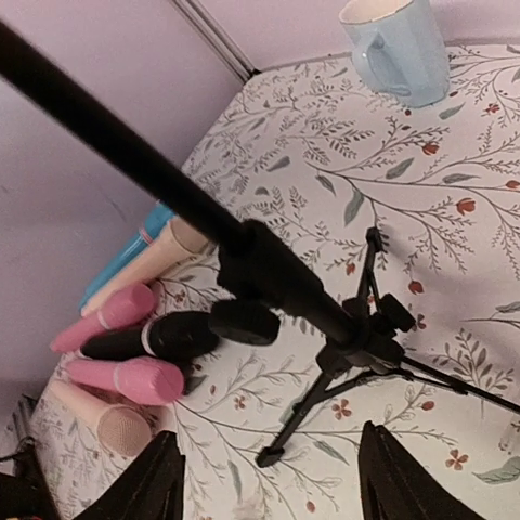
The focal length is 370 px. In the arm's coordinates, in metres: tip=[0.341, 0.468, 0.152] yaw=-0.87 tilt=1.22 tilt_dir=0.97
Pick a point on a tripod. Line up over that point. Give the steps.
Tripod: pixel (390, 316)
Spot straight below the gripper: (409, 469)
Gap right in the picture ≈ 0.021 m (as if seen from straight overhead; perspective puts the point's pixel left of the landing spot)
Gap up in the picture ≈ 0.067 m
Picture right, in the arm's axes = (cos(yaw), sin(yaw)) = (cos(-0.87), sin(-0.87)) = (0.645, -0.764)
Picture up, in the arm's axes = (-sin(yaw), cos(yaw)) = (0.764, 0.645)
Move = gap right × picture right + gap up × picture up = 0.021 × (0.645, -0.764) + 0.067 × (0.764, 0.645) = (0.065, 0.027) m
Target = tip + move = (0.341, 0.468) + (0.065, 0.027) = (0.406, 0.495) m
Distance to move = √(0.065² + 0.027²) = 0.070 m
Lined up before the move (within 0.02 m)? 0.070 ≥ 0.02, so no
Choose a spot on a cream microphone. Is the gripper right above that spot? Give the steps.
Cream microphone: pixel (179, 241)
Spot straight below the gripper: (409, 469)
Gap right in the picture ≈ -0.176 m
Gap up in the picture ≈ 0.237 m
Picture right, in the arm's axes = (cos(yaw), sin(yaw)) = (cos(-0.87), sin(-0.87)) = (0.645, -0.764)
Picture up, in the arm's axes = (-sin(yaw), cos(yaw)) = (0.764, 0.645)
Move = gap right × picture right + gap up × picture up = -0.176 × (0.645, -0.764) + 0.237 × (0.764, 0.645) = (0.068, 0.287) m
Target = tip + move = (0.341, 0.468) + (0.068, 0.287) = (0.409, 0.755) m
Distance to move = √(0.068² + 0.287²) = 0.295 m
Lined up (within 0.02 m)? 0.295 ≥ 0.02, so no
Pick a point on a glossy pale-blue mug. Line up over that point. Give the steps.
Glossy pale-blue mug: pixel (400, 54)
Spot straight below the gripper: (409, 469)
Gap right in the picture ≈ 0.098 m (as if seen from straight overhead; perspective puts the point's pixel left of the landing spot)
Gap up in the picture ≈ 0.278 m
Picture right, in the arm's axes = (cos(yaw), sin(yaw)) = (cos(-0.87), sin(-0.87)) = (0.645, -0.764)
Picture up, in the arm's axes = (-sin(yaw), cos(yaw)) = (0.764, 0.645)
Move = gap right × picture right + gap up × picture up = 0.098 × (0.645, -0.764) + 0.278 × (0.764, 0.645) = (0.276, 0.104) m
Target = tip + move = (0.341, 0.468) + (0.276, 0.104) = (0.617, 0.572) m
Distance to move = √(0.276² + 0.104²) = 0.295 m
Lined up before the move (within 0.02 m)? 0.295 ≥ 0.02, so no
